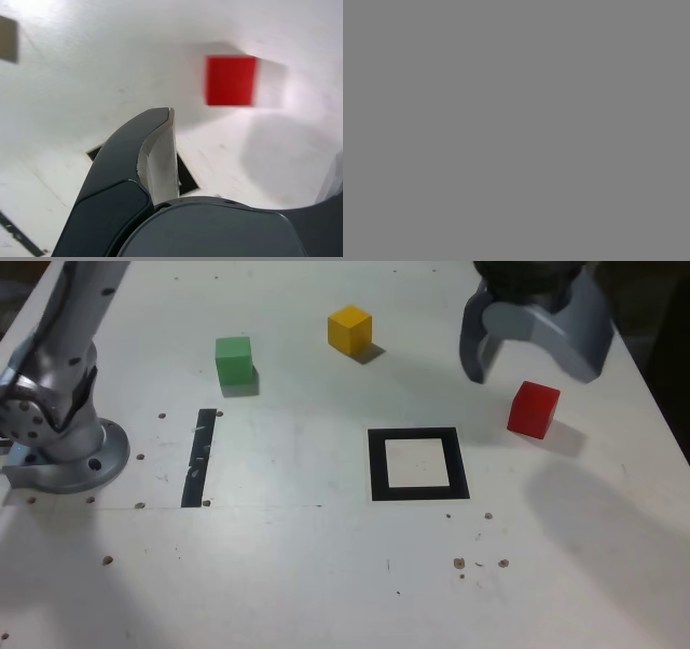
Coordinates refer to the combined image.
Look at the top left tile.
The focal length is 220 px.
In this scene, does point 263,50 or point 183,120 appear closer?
point 263,50

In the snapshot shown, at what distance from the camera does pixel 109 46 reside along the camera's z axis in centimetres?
21.5

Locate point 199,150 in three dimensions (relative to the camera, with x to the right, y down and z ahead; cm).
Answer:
(3.1, 2.5, 24.8)

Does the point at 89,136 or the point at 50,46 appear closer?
the point at 50,46

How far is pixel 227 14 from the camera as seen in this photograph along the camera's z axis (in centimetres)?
19.7

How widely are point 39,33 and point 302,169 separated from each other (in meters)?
0.31

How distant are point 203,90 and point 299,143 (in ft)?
0.40

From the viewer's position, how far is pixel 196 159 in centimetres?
25.2

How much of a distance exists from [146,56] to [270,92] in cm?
12.9

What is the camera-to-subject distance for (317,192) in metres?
0.26

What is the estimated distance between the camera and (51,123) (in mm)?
250

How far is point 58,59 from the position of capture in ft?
0.73

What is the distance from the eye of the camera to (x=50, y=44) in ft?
0.72

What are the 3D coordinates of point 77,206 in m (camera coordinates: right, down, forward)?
(-0.029, 0.025, 0.068)

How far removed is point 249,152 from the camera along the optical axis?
0.24 m

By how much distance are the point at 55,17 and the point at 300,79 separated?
24.4cm

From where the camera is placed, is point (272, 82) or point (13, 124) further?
point (13, 124)
